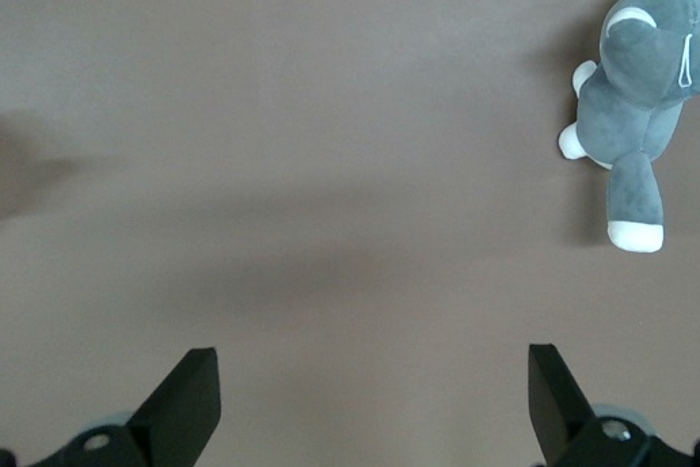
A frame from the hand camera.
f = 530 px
<question>What translation, sideways and vertical only, points the jaws at the husky at 650,99, in cm?</question>
<answer>24.3 cm to the right, then 8.0 cm up</answer>
<question>how far forward along the gripper's axis is the husky at 650,99 relative to the finger tips
(in cm)</question>
<answer>34.2 cm</answer>
